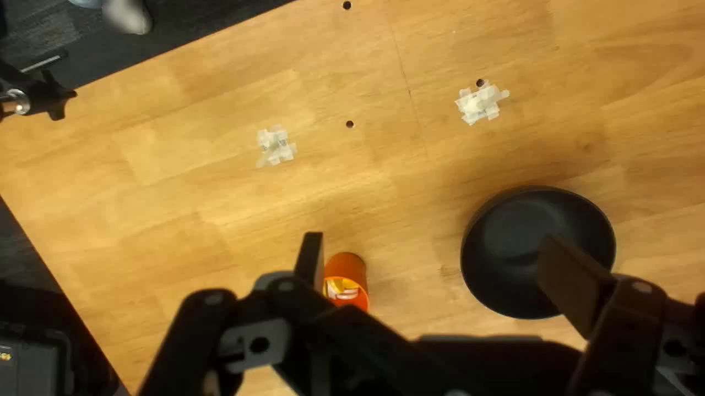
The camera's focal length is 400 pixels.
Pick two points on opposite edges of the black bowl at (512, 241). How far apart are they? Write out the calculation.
Physical size ≈ 17.2 cm
Edges: (477, 299), (588, 200)
Apparent size = sqrt((588 - 477)^2 + (299 - 200)^2) = 149 px
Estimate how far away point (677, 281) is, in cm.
53.1
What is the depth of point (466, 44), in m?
0.455
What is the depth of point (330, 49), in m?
0.473
